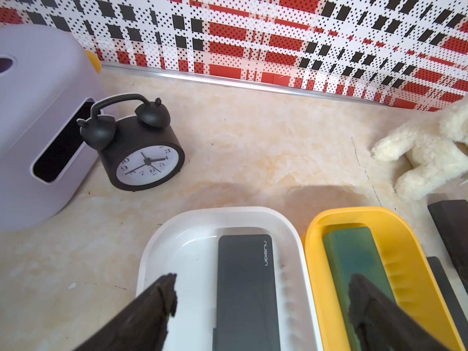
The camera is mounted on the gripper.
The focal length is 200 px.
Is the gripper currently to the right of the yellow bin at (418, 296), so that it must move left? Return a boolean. false
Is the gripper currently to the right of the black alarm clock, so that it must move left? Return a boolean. true
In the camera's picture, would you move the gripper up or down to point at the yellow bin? Direction: down.
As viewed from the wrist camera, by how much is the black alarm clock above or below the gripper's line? It's 0.020 m up.
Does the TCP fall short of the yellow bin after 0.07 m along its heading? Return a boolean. true
